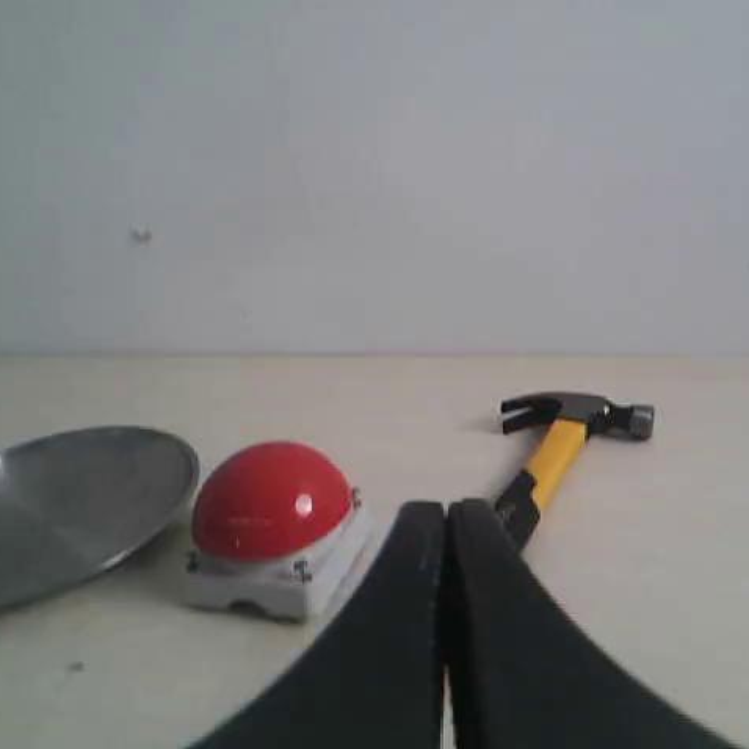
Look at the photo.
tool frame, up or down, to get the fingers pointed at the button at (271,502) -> In the end effector's frame, the vertical direction toward the button at (271,502) is down.
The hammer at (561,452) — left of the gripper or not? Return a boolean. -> False
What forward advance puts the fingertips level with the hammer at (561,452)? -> It's 35.9 centimeters.
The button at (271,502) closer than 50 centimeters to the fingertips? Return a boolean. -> True
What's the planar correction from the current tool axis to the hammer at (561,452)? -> Move the gripper 8.6 centimeters to the right and 17.6 centimeters down.
